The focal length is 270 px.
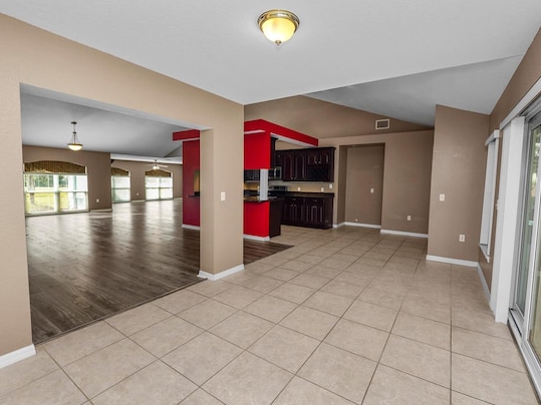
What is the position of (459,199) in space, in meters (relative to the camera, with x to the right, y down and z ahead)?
(3.22, -0.04, 4.51)

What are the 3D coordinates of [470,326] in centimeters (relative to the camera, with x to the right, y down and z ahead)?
(196, 121, 258)

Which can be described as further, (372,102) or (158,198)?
(158,198)

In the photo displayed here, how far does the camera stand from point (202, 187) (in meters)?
3.79

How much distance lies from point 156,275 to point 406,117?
6046 millimetres

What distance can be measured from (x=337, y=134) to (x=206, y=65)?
19.3 feet

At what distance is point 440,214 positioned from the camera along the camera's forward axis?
468cm

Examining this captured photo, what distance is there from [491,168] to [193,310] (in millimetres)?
4471

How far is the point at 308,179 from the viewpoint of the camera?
7990mm

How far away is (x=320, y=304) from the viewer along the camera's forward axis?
3022 millimetres

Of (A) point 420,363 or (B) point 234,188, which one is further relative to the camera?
(B) point 234,188

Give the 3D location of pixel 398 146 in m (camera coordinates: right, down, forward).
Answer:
(3.31, -1.43, 6.85)

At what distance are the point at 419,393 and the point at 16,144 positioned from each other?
3303 mm

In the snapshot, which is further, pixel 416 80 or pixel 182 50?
pixel 416 80

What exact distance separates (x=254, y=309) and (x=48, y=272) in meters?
3.30

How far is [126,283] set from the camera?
12.0ft

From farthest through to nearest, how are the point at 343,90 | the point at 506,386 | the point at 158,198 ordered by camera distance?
1. the point at 158,198
2. the point at 343,90
3. the point at 506,386

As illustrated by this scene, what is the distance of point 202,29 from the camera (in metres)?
2.00

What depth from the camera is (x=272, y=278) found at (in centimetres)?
384

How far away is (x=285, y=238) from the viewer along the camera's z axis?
6.47 m

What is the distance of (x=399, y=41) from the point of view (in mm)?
2110

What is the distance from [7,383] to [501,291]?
421 cm

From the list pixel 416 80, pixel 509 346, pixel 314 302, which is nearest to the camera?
pixel 509 346
